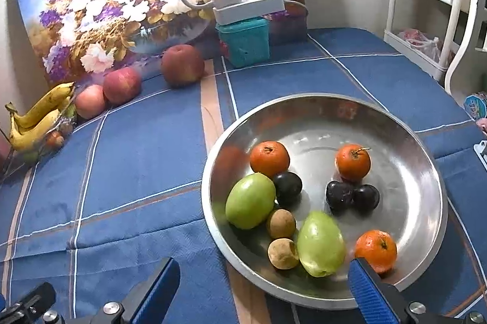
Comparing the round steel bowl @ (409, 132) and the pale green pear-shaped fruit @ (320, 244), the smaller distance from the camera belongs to the pale green pear-shaped fruit.
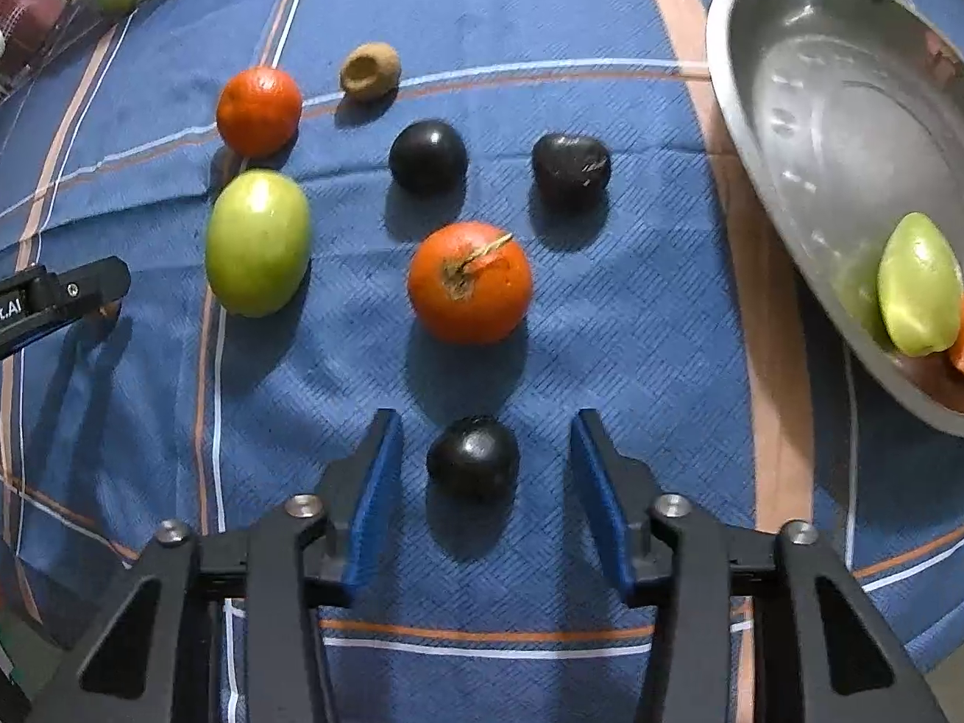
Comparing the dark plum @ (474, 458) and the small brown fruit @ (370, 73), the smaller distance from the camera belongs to the dark plum.
